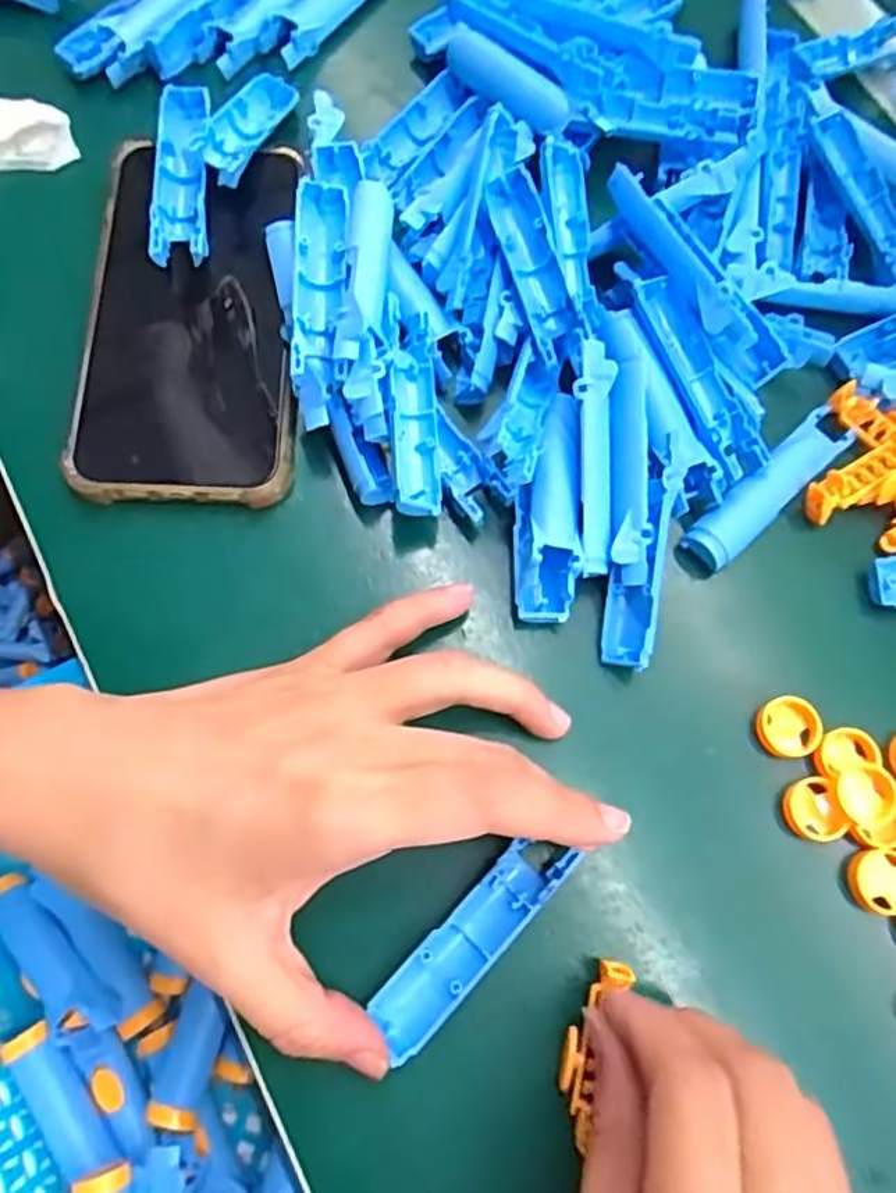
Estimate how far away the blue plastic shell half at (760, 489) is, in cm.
28.2
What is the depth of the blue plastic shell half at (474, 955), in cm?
23.0
